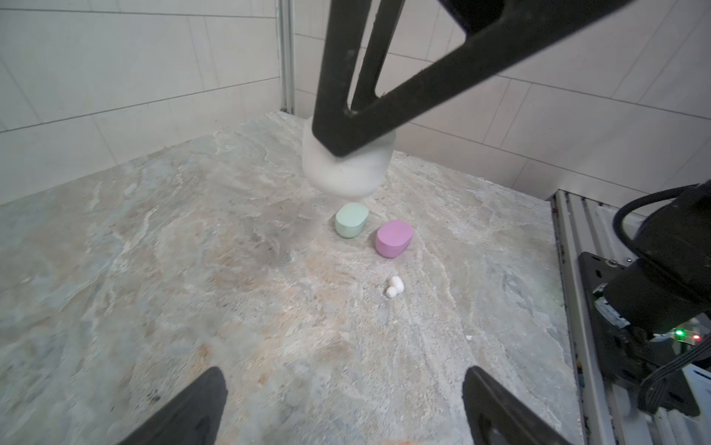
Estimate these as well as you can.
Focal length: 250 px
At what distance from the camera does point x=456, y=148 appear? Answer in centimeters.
60 cm
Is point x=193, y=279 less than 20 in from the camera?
yes
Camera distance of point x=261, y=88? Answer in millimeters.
677 mm
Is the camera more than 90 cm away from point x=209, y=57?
no
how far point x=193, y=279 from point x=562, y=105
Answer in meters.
0.67 m
